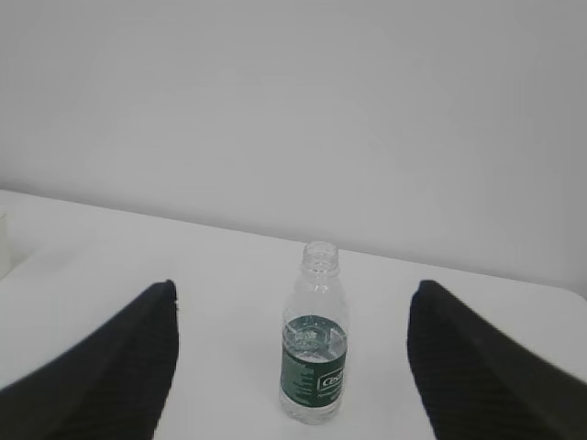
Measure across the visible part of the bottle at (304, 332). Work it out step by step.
Real span ≈ 5.5 cm
Edges: (282, 331), (346, 334)
Span in pixels = √((346 − 282)² + (334 − 331)²) = 64 px
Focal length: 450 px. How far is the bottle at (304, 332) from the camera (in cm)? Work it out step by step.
Depth = focal length × real span / span in pixels = 450 × 5.5 / 64 = 38.7 cm
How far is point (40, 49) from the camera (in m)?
0.68
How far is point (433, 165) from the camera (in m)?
0.62
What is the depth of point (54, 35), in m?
0.67
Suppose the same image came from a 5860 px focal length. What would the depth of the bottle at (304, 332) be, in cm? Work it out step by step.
Depth = focal length × real span / span in pixels = 5860 × 5.5 / 64 = 503.6 cm
